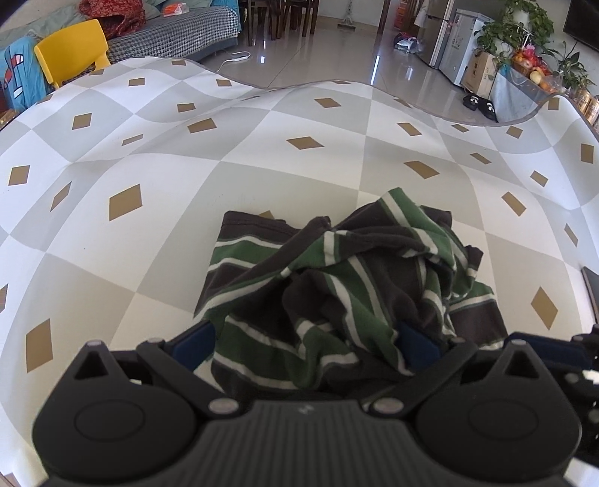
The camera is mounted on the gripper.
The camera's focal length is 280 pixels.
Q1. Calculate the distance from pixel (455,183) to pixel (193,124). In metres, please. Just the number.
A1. 0.418

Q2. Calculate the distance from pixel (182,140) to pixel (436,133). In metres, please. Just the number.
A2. 0.525

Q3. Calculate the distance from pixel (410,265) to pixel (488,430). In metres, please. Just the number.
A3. 0.101

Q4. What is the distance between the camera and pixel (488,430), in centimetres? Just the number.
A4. 4.4

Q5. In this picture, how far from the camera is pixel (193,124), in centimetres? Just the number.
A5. 39.3

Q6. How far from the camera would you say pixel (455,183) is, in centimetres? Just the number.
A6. 35.5

